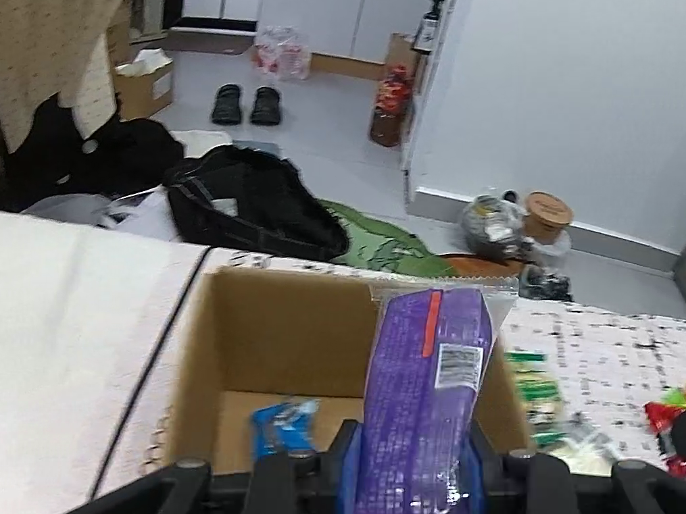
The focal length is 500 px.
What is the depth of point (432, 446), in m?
0.135
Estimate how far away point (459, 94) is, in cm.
124.0
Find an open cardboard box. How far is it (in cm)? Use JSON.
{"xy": [276, 327], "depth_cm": 28.0}
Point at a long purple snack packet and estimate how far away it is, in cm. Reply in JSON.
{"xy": [428, 395], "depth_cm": 14.8}
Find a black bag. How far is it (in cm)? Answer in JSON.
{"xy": [249, 213], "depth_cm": 90.6}
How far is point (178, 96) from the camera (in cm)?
172.5
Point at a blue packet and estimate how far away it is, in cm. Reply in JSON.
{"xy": [284, 425], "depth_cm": 26.1}
